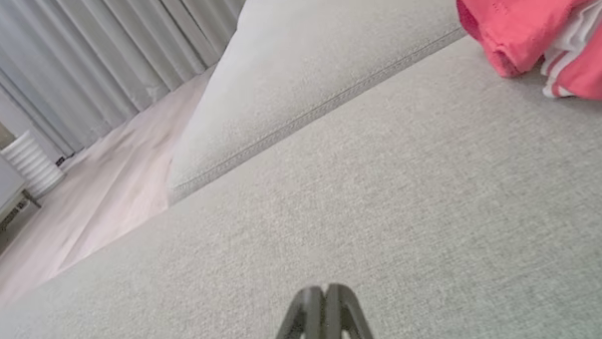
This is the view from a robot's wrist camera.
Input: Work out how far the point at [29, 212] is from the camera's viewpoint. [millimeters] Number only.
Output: 3042
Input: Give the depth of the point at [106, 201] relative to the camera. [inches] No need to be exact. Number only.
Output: 88
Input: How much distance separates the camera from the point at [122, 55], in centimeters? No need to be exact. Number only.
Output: 374
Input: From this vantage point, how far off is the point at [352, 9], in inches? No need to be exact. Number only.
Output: 31
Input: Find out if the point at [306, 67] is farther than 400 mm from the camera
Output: Yes.
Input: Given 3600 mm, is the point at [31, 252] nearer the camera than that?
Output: Yes.
